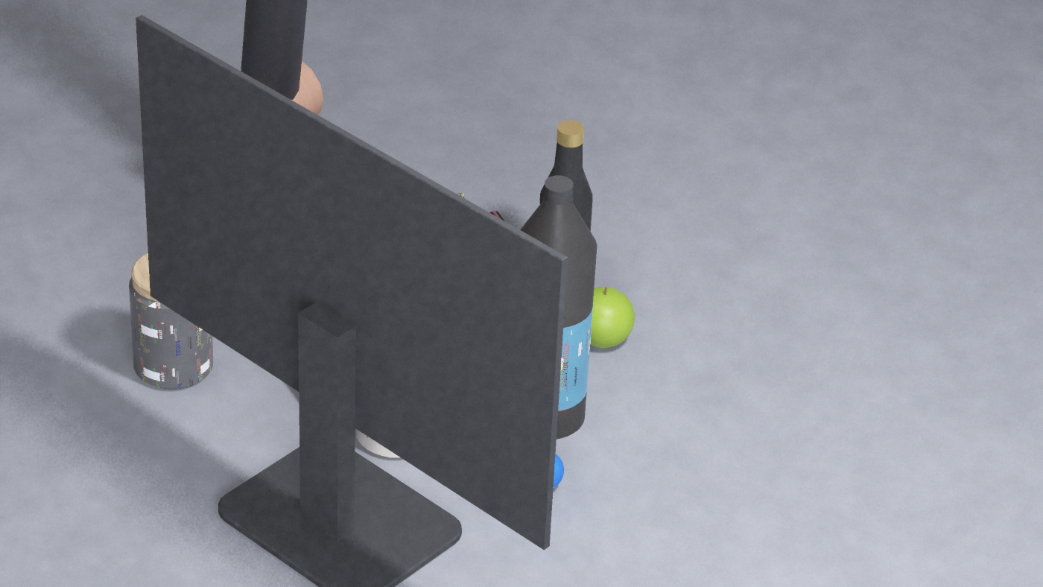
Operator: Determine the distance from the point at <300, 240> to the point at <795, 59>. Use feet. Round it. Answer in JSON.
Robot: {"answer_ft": 4}
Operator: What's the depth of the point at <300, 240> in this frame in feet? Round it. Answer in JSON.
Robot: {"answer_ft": 9}
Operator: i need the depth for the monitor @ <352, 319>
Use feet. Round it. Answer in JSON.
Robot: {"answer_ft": 9}
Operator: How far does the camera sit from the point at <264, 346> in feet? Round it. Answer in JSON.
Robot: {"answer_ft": 9}
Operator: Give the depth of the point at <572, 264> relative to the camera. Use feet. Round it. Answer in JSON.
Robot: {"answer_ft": 9}
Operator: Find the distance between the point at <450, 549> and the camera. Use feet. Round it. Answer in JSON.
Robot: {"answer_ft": 9}
